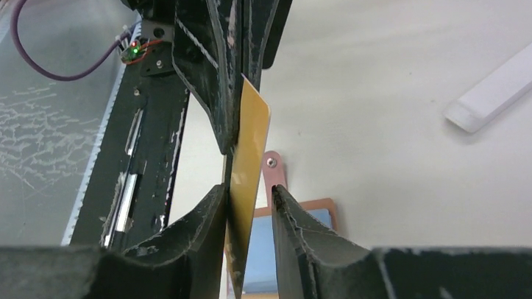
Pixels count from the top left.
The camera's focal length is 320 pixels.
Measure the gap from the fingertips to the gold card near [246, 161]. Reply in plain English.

Something like 0.034 metres.

